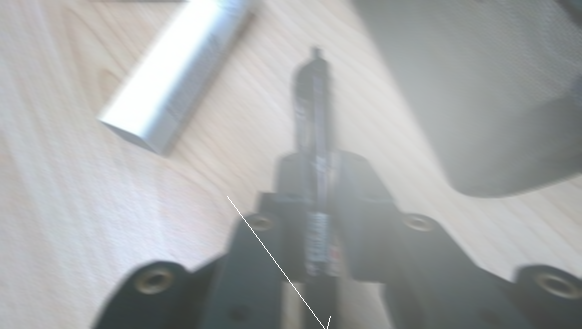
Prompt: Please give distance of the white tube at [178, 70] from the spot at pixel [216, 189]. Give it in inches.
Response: 1.9

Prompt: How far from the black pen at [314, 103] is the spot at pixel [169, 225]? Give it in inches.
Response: 2.7

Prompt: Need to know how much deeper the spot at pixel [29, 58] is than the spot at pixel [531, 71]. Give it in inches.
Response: 2.8

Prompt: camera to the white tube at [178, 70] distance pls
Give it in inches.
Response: 4.4

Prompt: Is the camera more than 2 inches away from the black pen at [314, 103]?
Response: yes

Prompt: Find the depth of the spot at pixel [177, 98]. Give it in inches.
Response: 4.5

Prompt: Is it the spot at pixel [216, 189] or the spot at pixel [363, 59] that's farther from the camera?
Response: spot at pixel [363, 59]

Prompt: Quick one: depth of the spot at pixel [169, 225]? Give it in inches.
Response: 4.3

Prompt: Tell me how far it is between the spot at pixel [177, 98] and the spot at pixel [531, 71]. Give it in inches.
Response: 4.3

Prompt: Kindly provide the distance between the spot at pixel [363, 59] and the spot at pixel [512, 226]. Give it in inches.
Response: 3.6

